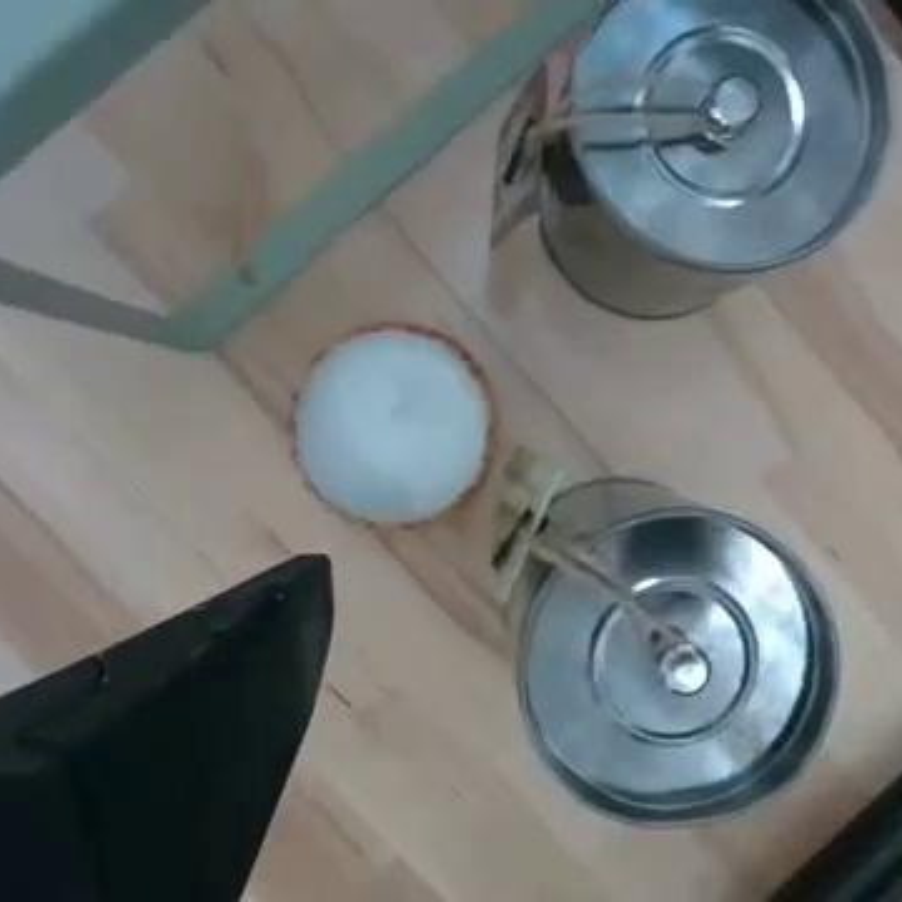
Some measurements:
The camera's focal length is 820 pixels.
wrist camera: gripper needs up or down to point at the silvery jar at (x=672, y=657)?
down
i need the depth for the orange-rimmed tealight cup at (x=392, y=429)
(in inches)
9.4
lateral delta fingertips to the orange-rimmed tealight cup at (x=392, y=429)
(in inches)
left by 2.3
Determine the axial distance between the fingertips and the silvery jar at (x=672, y=657). (in inches)
2.6
